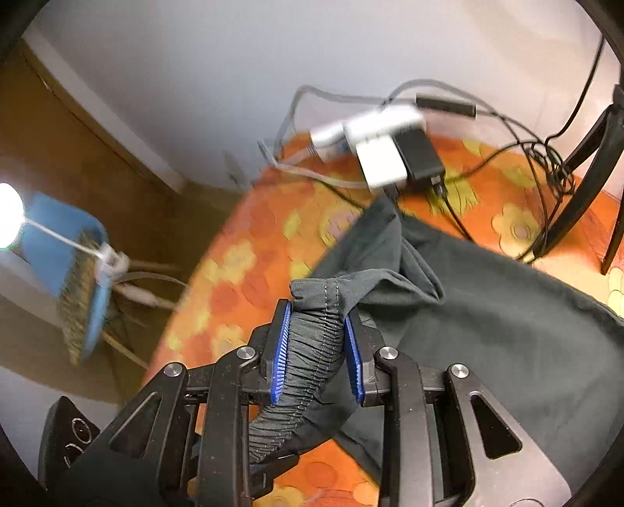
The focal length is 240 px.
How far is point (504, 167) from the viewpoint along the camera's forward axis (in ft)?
0.690

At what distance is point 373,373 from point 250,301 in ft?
0.766

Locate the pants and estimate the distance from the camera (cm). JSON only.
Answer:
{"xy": [488, 320], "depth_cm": 15.4}

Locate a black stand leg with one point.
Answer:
[595, 172]

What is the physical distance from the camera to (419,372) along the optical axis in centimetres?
6.4

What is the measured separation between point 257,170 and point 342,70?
47.6 cm

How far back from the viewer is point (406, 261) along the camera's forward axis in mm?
161

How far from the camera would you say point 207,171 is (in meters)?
0.952

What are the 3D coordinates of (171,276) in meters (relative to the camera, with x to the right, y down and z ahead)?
(-0.657, 0.134, 0.994)

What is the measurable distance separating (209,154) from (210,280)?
596mm

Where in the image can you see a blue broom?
(81, 281)

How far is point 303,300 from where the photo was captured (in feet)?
0.366

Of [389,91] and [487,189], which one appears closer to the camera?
[487,189]

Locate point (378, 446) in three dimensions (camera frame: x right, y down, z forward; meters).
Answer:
(0.054, 0.161, 0.141)

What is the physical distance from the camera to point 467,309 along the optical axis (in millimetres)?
167

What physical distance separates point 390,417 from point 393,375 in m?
0.014

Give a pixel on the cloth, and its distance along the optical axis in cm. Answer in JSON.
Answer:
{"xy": [249, 273], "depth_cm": 30.3}

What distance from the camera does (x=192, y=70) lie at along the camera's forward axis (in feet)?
1.152

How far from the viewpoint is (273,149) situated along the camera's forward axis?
0.521 m

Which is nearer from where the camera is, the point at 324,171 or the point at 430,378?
the point at 430,378

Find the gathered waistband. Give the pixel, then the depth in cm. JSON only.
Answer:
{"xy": [312, 343], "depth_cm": 10.2}
